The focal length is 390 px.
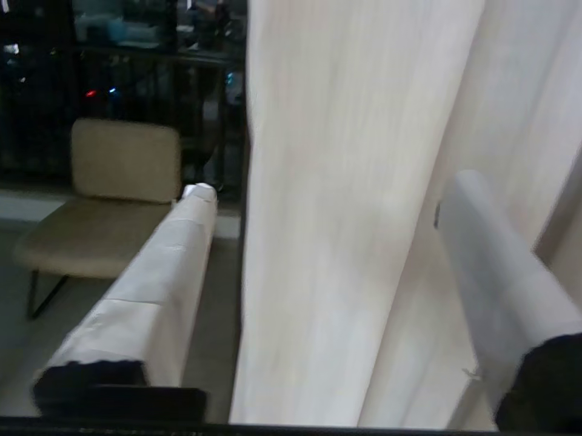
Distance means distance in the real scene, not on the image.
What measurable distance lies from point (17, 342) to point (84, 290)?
0.359 m

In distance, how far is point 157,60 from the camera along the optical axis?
1924 mm

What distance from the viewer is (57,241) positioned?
5.477 ft

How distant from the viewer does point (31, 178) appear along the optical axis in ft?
7.415

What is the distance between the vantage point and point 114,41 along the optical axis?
6.208 ft

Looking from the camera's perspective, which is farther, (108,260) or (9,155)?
(9,155)

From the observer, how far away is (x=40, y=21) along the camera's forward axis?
6.015 ft

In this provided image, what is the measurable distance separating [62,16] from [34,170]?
0.912 meters

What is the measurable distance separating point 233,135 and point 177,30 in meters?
0.569

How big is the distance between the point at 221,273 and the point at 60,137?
1.172 metres

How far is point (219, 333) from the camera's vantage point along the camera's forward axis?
181.1cm

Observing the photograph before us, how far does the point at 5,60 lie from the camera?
1936 millimetres

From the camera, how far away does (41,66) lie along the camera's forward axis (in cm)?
194.4

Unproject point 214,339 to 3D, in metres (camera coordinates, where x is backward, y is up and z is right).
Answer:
(-1.782, -0.563, -0.352)

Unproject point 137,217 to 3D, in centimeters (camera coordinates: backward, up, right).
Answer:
(-190.2, -0.1, -74.6)
